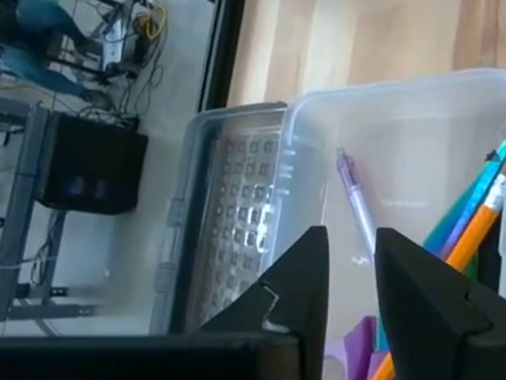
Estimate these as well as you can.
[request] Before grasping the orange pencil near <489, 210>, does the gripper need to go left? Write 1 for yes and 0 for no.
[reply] 0
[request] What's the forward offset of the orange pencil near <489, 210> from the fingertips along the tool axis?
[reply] About 2.5 in.
